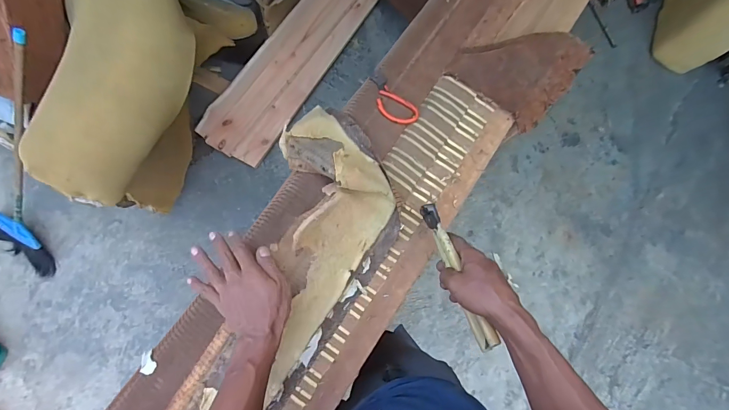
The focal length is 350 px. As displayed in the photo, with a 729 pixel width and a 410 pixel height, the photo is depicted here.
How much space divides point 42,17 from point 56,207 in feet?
2.298

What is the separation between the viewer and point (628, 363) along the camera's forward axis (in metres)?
1.340

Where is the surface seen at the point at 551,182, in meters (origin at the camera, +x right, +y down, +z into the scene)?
(0.764, -0.093, 1.435)

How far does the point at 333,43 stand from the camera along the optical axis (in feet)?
4.790

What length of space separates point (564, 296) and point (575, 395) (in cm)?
118.9

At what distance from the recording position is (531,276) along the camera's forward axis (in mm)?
1376

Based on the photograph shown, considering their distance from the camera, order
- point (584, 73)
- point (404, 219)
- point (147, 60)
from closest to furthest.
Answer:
point (404, 219) < point (147, 60) < point (584, 73)

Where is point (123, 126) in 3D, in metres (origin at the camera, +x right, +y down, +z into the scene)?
(-0.517, -0.168, 0.754)

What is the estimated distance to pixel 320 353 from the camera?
533 mm

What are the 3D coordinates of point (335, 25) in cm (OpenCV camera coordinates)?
(-11.8, -73.9, 144.5)

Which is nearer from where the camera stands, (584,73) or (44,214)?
(44,214)

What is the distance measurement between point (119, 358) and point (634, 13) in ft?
8.058

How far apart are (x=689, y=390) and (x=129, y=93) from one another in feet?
6.769

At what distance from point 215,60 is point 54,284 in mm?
1004

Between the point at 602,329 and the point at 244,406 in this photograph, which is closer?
the point at 244,406

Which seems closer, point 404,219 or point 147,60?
point 404,219

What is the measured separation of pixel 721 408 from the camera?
1.329 metres

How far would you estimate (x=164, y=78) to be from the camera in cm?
80.3

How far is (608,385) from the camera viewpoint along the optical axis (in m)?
1.319

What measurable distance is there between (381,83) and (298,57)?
93.0cm

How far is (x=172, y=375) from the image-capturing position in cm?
51.1

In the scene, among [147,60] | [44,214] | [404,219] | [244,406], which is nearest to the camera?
[244,406]

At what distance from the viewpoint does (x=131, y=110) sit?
76.5 centimetres
